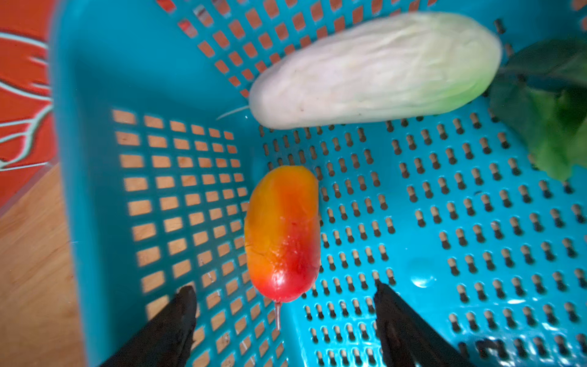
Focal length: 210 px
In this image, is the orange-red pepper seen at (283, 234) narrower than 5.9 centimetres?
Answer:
yep
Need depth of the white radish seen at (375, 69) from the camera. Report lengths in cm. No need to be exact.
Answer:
10 centimetres
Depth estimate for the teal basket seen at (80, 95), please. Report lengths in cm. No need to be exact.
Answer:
9 centimetres
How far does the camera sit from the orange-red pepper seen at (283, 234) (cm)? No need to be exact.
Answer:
12 centimetres
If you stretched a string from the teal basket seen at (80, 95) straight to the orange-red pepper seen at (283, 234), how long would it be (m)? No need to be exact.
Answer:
0.11 metres
